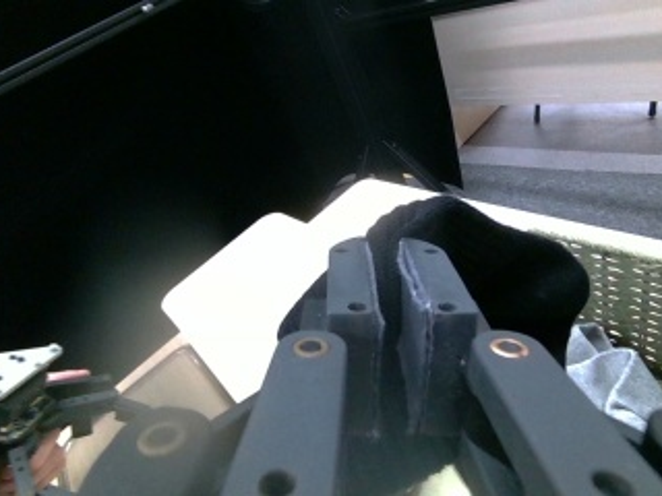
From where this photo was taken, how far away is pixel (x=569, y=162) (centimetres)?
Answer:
159.0 centimetres
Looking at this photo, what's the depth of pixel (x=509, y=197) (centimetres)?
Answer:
159.4 centimetres
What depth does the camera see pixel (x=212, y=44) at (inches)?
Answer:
52.8 inches
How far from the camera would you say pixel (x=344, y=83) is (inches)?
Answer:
60.4 inches
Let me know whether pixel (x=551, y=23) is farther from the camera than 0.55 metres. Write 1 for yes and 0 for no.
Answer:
1
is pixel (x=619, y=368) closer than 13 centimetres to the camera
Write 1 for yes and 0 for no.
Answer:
0
